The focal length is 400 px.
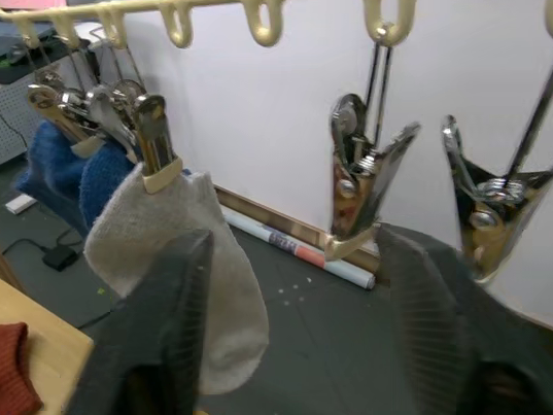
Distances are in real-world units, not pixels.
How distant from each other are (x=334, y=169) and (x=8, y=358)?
30.1 centimetres

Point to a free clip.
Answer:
[361, 181]

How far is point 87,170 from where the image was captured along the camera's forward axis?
0.635 ft

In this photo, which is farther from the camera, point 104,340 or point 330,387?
point 330,387

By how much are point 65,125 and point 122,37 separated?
0.188 feet

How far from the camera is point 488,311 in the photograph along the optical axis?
69mm

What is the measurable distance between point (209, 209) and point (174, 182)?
3.4 centimetres

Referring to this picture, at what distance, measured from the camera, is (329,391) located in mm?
911

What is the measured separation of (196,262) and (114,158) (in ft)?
0.457

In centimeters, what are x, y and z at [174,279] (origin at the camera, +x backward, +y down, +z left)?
(-7.5, 1.3, 1.9)

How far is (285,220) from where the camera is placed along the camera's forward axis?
122.4cm

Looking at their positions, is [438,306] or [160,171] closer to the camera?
[438,306]

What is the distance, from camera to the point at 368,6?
0.126 metres

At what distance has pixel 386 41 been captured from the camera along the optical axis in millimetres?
139

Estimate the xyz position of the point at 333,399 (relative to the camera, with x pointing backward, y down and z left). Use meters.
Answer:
(-0.898, 0.419, -0.123)

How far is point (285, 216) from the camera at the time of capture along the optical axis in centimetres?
122.6

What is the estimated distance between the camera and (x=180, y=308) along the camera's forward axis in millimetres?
68

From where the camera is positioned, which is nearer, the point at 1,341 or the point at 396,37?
the point at 396,37
